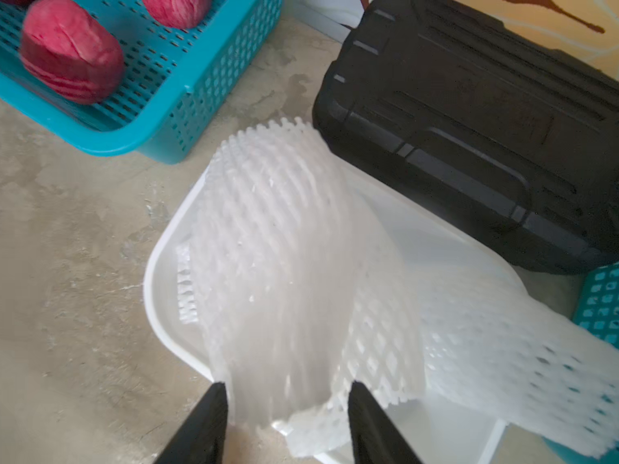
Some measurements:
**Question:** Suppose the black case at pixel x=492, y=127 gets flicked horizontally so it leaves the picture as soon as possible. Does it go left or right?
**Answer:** right

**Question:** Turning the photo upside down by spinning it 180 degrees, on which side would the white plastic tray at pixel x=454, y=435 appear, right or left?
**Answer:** left

